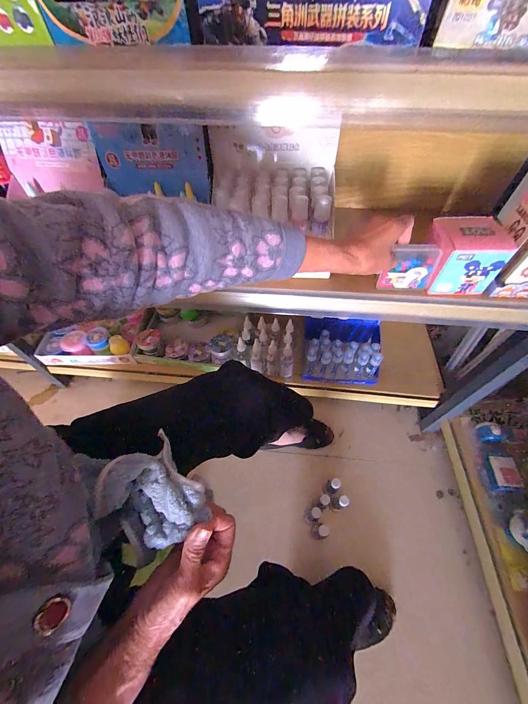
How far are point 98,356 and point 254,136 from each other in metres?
0.67

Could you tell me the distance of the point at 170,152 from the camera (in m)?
0.47

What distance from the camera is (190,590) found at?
0.840ft

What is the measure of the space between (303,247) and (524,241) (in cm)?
35.2

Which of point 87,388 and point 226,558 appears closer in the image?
point 226,558

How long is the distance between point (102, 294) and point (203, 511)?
244 mm

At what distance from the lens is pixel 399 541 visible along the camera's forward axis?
27.65 inches

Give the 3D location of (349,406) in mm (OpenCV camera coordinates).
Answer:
(261, 165, 836)

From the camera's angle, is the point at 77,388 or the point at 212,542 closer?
the point at 212,542

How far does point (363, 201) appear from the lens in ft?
2.08

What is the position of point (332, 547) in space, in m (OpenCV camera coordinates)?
(0.170, 0.488, 0.688)

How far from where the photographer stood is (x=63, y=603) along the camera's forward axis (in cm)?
20.0

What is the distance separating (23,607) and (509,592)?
0.80 metres

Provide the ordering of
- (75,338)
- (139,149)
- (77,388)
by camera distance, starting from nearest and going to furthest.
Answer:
(139,149), (75,338), (77,388)

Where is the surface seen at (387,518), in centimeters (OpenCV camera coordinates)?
(32.8, 44.2, 72.8)

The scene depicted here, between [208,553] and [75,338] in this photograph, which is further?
[75,338]

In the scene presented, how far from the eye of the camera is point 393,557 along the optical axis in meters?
0.69

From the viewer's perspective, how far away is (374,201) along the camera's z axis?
0.63 m

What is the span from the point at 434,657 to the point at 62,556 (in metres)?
0.78

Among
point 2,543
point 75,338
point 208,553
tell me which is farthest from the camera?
point 75,338

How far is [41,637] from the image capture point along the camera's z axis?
18.8cm

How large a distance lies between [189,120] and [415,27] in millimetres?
247

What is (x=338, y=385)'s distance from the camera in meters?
0.77
